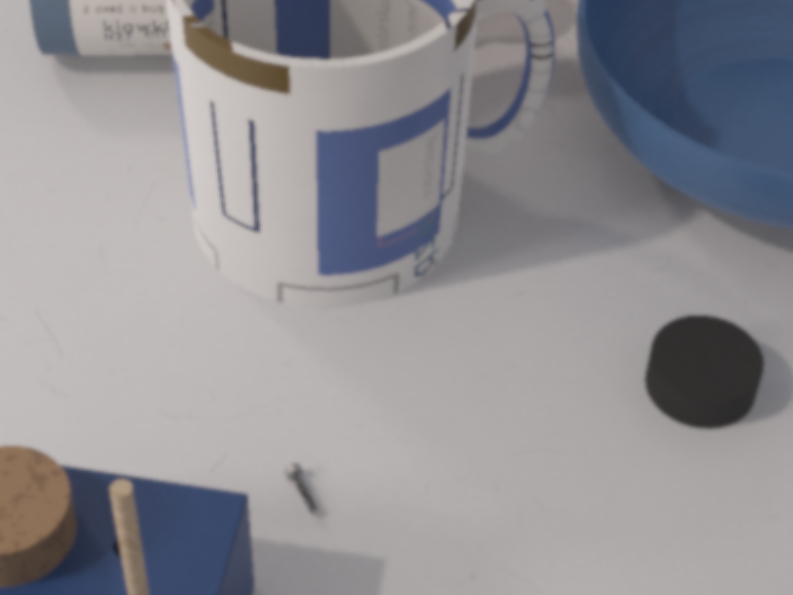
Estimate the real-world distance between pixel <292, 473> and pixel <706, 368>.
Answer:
13.6 cm.
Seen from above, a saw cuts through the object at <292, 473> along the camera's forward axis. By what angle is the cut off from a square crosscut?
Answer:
65°.
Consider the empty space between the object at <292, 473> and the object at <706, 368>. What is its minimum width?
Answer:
11.5 cm.
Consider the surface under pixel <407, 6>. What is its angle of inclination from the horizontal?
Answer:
89°.
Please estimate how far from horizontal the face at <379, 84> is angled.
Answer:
90°.
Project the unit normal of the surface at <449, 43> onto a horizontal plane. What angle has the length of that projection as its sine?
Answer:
90°.
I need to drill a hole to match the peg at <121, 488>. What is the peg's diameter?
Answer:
0.5 cm.
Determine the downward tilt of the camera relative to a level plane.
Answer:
47°.
